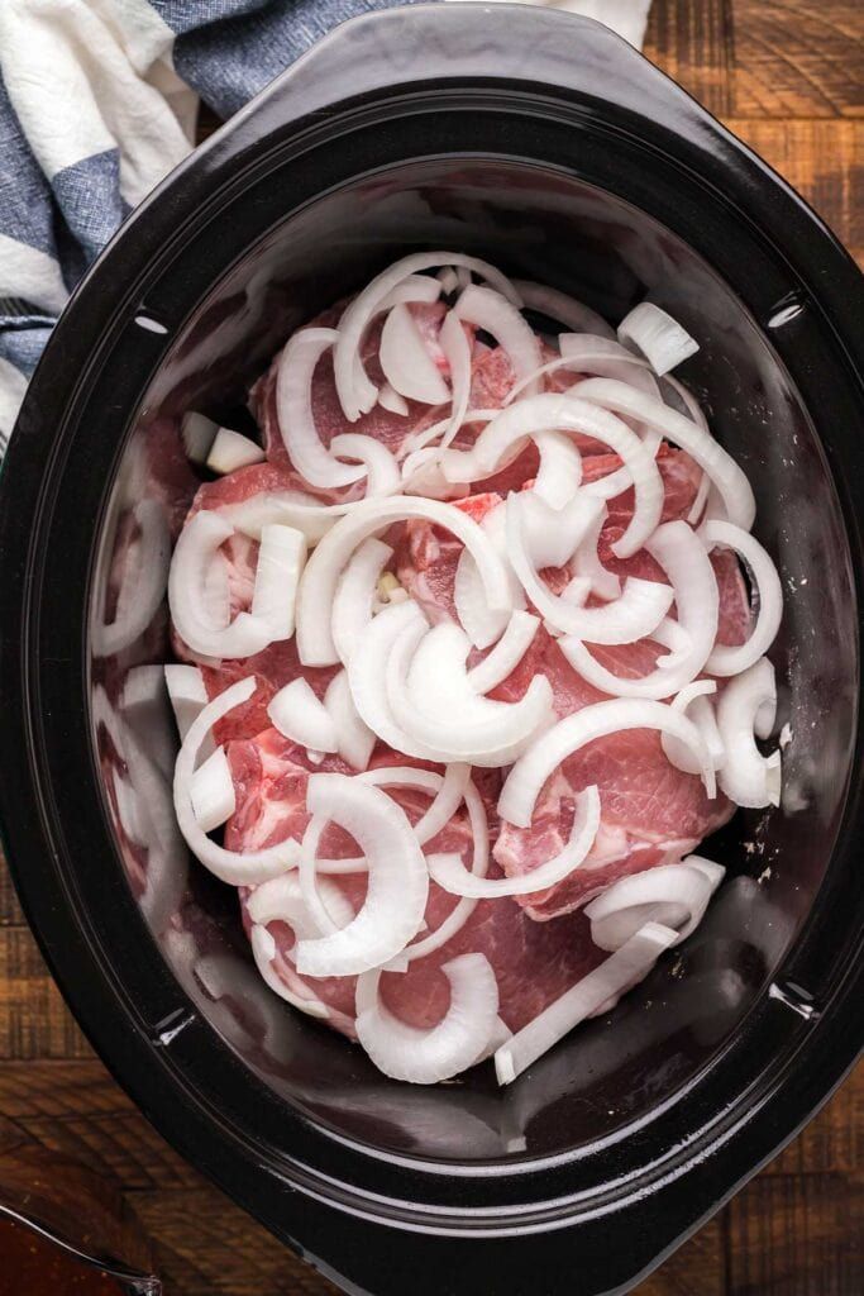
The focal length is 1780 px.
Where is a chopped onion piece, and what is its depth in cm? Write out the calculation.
Pixel: (586, 734)
Opposite edges: (505, 780), (687, 718)
Size in the image = √((687 − 505)² + (780 − 718)²) = 192 px
Actual size ≈ 5.6 cm
Depth = focal length × actual size ÷ size in the image = 1780 × 5.6 ÷ 192 = 51.9 cm
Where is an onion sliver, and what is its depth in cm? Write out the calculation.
Pixel: (569, 423)
Opposite edges: (486, 425), (745, 480)
Size in the image = √((745 − 486)² + (480 − 425)²) = 265 px
Actual size ≈ 7.9 cm
Depth = focal length × actual size ÷ size in the image = 1780 × 7.9 ÷ 265 = 53.1 cm
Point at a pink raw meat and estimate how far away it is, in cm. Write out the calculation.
Pixel: (425, 981)
Opposite edges: (228, 753), (552, 1000)
Size in the image = √((552 − 228)² + (1000 − 753)²) = 407 px
Actual size ≈ 12.2 cm
Depth = focal length × actual size ÷ size in the image = 1780 × 12.2 ÷ 407 = 53.4 cm
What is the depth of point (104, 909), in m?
0.485
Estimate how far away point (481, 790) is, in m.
0.536
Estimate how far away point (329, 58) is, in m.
0.472
